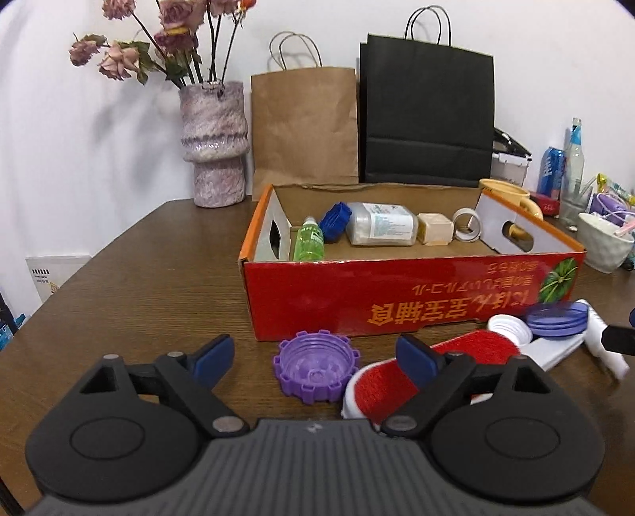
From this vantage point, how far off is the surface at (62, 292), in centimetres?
It's about 27.7 centimetres away.
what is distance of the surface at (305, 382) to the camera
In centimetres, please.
Depth: 16.6 centimetres.
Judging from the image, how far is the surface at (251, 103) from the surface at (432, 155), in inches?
About 14.4 inches apart.
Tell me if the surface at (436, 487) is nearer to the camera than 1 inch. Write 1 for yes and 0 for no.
0
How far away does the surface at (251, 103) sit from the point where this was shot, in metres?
I'd estimate 0.523 metres.
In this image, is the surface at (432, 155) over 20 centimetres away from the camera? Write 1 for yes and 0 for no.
1
